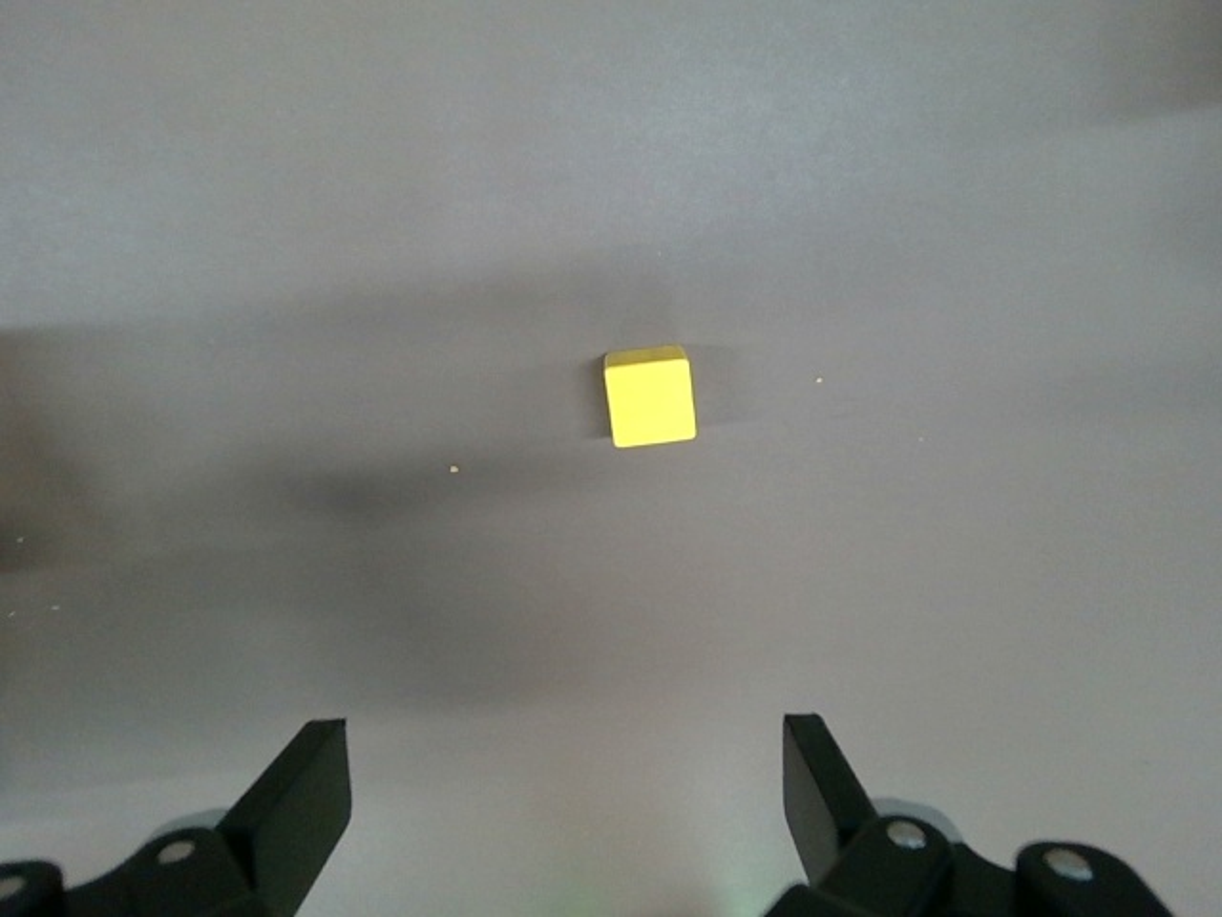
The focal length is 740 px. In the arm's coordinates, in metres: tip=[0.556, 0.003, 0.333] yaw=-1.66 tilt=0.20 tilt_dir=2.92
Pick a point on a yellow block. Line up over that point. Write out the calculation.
Yellow block: pixel (652, 402)
Spot straight below the gripper: (606, 397)
Gap right in the image: about 0.027 m
Gap up in the image: about 0.007 m
Image right, in the arm's axes = (cos(yaw), sin(yaw)) = (cos(-1.66), sin(-1.66)) = (-0.089, -0.996)
Image up, in the arm's axes = (-sin(yaw), cos(yaw)) = (0.996, -0.089)
Move = gap right * image right + gap up * image up = 0.027 * (-0.089, -0.996) + 0.007 * (0.996, -0.089) = (0.005, -0.028) m
Target = tip + move = (0.556, 0.003) + (0.005, -0.028) = (0.561, -0.025) m
Distance to move = sqrt(0.005^2 + (-0.028)^2) = 0.028 m
Lined up before moving (within 0.02 m)? 0.028 >= 0.02, so no
